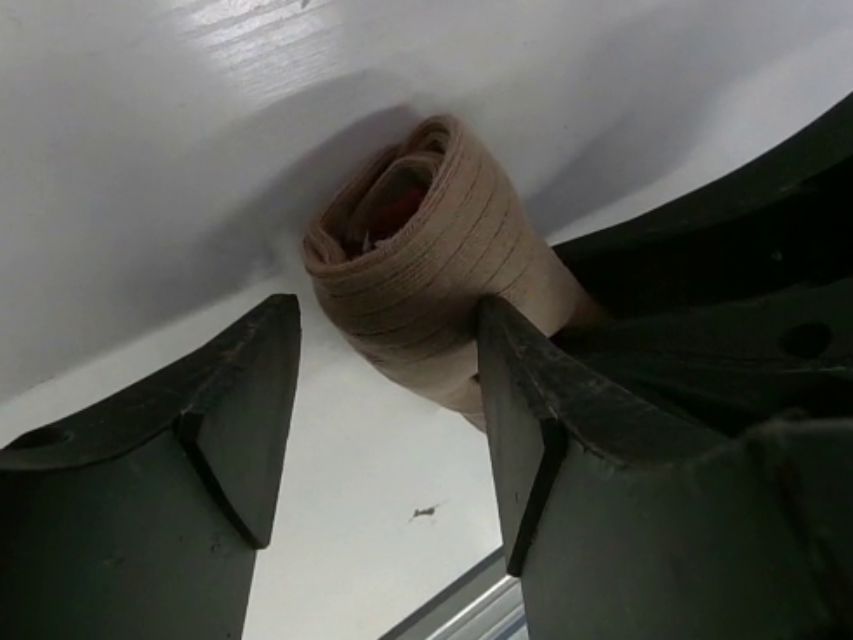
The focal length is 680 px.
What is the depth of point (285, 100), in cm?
13.8
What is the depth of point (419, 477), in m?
0.24
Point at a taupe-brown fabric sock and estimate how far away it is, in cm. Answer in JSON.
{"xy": [402, 291], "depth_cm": 13.8}
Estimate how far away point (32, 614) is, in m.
0.05
